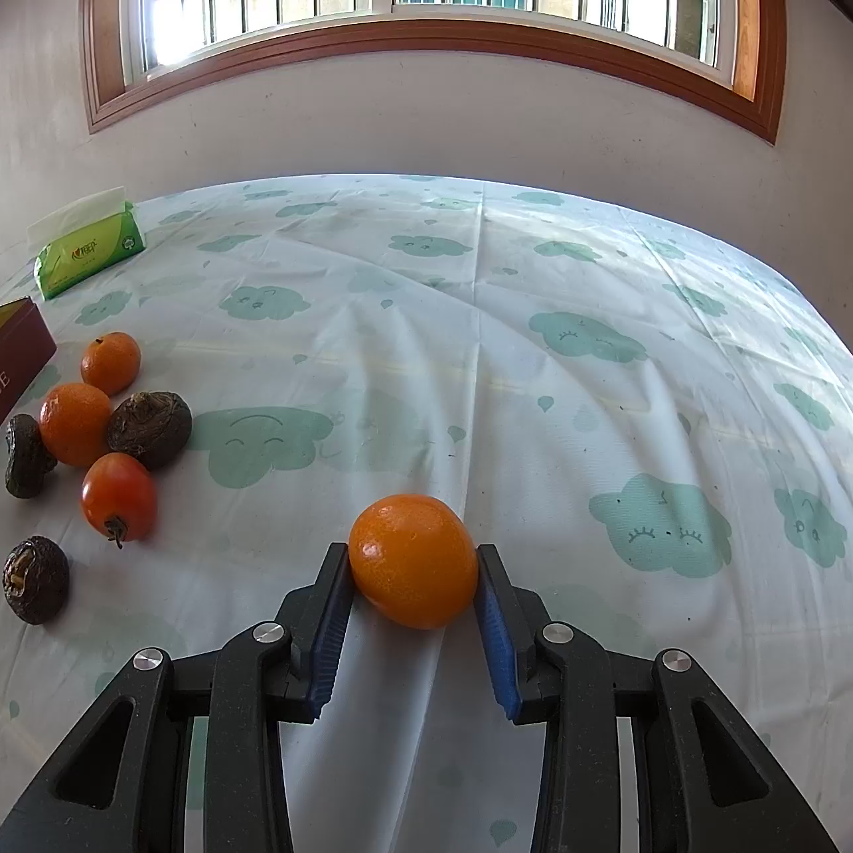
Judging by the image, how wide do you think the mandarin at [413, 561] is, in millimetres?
I'd estimate 39 mm.
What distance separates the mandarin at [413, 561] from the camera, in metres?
0.102 m, roughly.
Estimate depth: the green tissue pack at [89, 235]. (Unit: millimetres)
285 mm, roughly.
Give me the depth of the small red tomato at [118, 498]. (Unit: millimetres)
Around 115 mm.
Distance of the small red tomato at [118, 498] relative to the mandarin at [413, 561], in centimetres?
Looks like 10.3 cm.
